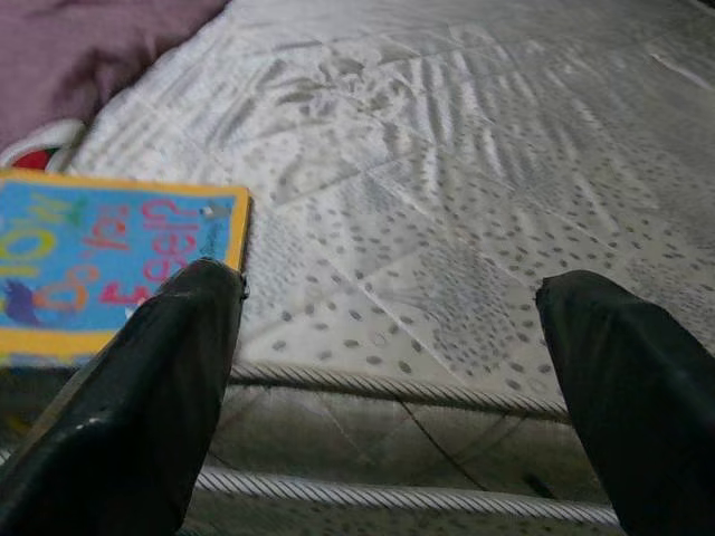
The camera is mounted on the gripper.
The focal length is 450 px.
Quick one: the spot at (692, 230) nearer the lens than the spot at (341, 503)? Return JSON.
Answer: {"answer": false}
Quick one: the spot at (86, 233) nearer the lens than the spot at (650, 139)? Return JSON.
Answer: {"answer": true}
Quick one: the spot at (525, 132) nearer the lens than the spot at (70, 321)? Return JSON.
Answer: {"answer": false}
